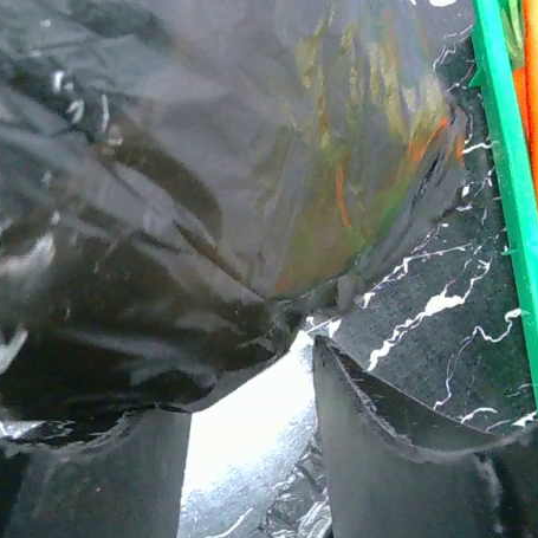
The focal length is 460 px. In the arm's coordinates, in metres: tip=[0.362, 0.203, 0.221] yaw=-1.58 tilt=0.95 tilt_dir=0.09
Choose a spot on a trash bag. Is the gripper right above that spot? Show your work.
Trash bag: pixel (129, 188)
Where the gripper would land: (255, 349)
Offset right in the picture ≈ -0.005 m
Offset up in the picture ≈ 0.029 m
Picture right, in the arm's axes = (cos(yaw), sin(yaw)) = (cos(-1.58), sin(-1.58)) = (-0.009, -1.000)
Picture up, in the arm's axes = (-sin(yaw), cos(yaw)) = (1.000, -0.009)
Move = offset right * picture right + offset up * picture up = -0.005 * (-0.009, -1.000) + 0.029 * (1.000, -0.009) = (0.029, 0.005) m
New position = tip + move = (0.362, 0.203) + (0.029, 0.005) = (0.391, 0.208) m
Length of the move = sqrt(0.029^2 + 0.005^2) = 0.029 m
Lined up (within 0.02 m)? 0.029 >= 0.02, so no
